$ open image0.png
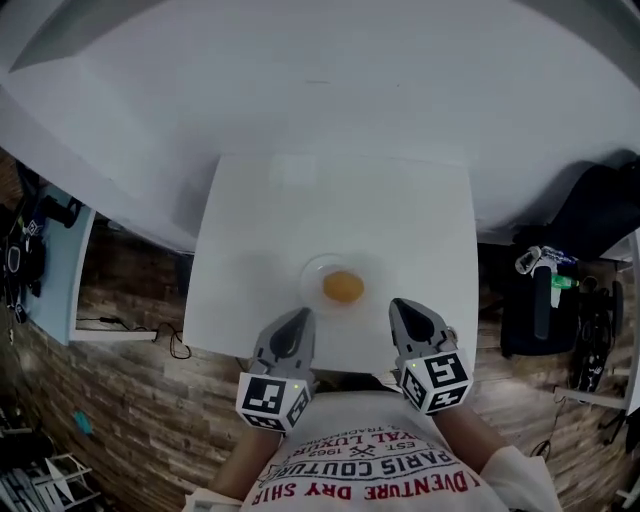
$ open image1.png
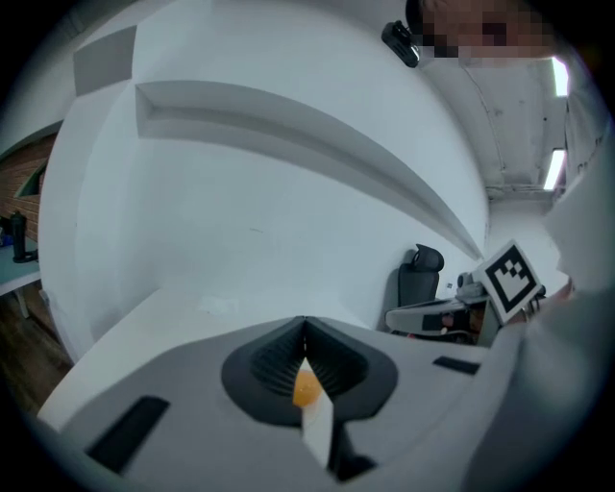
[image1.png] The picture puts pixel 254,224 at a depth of 49 cm.
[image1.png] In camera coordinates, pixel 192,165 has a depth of 38 cm.
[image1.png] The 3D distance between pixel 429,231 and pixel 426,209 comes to 18 cm.
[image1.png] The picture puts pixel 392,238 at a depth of 77 cm.
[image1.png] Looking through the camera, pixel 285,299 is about 58 cm away.
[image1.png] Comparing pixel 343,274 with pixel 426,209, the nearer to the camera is pixel 343,274.
